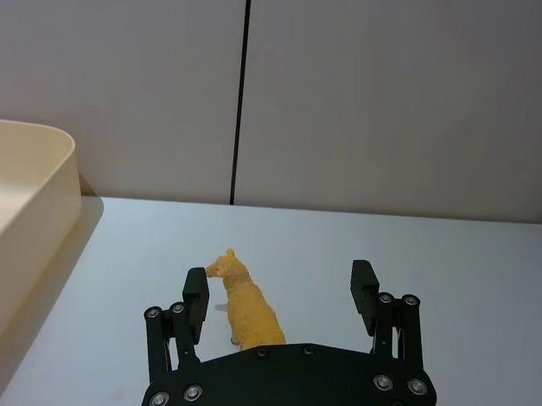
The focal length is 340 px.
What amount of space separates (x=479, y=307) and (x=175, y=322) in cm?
32.7

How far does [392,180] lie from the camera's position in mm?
423

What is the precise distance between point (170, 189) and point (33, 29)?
195 mm

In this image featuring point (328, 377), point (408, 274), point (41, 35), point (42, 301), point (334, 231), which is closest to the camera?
point (328, 377)

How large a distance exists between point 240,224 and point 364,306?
9.38 inches

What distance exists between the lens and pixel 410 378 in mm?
102

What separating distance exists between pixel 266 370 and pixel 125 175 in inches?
13.21

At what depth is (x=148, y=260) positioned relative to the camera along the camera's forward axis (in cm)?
31.9

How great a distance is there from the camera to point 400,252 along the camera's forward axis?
38.4cm

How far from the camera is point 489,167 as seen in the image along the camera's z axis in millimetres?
426

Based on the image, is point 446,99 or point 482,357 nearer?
point 482,357

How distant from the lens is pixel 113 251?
319mm

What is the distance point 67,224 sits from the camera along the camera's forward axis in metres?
0.310

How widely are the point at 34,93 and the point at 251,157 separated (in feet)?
0.724

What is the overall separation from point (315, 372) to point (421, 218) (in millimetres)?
381

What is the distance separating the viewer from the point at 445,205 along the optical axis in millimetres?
454

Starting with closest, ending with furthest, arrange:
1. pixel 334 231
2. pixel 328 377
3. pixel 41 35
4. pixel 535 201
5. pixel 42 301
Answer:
pixel 328 377, pixel 42 301, pixel 41 35, pixel 334 231, pixel 535 201

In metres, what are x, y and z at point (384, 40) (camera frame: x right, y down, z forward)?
(0.109, -0.157, 0.323)

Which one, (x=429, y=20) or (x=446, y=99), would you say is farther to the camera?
(x=446, y=99)

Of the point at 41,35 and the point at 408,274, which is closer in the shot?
the point at 41,35

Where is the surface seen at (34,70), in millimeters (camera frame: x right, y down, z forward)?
(-219, -123, 312)

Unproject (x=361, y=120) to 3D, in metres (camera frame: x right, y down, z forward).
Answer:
(0.100, -0.091, 0.371)

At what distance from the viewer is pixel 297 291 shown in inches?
12.71
